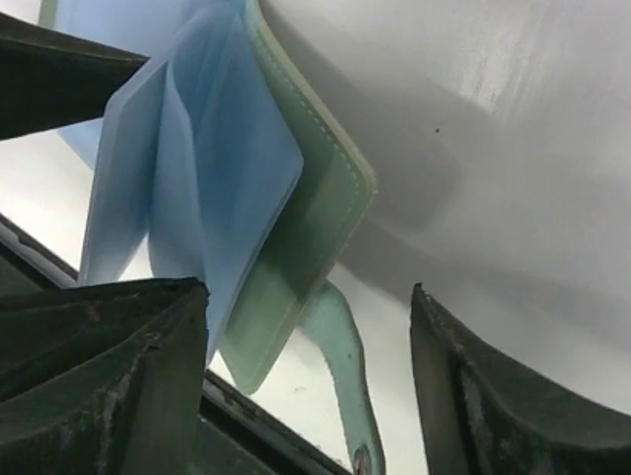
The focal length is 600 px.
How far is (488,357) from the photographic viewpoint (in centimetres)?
10.0

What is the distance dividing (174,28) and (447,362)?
13.2 centimetres

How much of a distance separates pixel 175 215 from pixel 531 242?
9.3 centimetres

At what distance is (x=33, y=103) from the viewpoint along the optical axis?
16.4 cm

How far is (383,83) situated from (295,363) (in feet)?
0.370

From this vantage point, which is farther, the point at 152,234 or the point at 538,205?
the point at 152,234

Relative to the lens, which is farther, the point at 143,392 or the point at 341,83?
the point at 341,83

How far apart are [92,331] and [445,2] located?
0.110 m

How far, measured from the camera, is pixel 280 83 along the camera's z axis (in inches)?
6.11

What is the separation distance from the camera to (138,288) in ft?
0.475

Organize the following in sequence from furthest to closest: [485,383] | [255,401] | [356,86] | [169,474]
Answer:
[255,401] > [356,86] > [169,474] > [485,383]

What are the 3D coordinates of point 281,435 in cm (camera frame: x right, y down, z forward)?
(-1.4, 8.4, 25.8)

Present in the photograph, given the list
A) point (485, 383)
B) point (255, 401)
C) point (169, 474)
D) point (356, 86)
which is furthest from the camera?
point (255, 401)

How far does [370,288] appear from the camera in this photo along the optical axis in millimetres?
188

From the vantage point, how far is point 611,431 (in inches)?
2.59

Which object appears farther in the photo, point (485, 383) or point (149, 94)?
point (149, 94)

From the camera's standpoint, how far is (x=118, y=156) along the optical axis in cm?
14.4

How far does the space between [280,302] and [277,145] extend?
44 millimetres

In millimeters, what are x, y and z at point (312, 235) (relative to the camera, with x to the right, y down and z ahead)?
(-1, 0, 153)

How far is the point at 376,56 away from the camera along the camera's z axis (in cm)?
15.6

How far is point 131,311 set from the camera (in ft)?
0.461

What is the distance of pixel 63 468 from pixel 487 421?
5.0cm

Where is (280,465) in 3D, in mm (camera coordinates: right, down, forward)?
(-15, 99, 265)
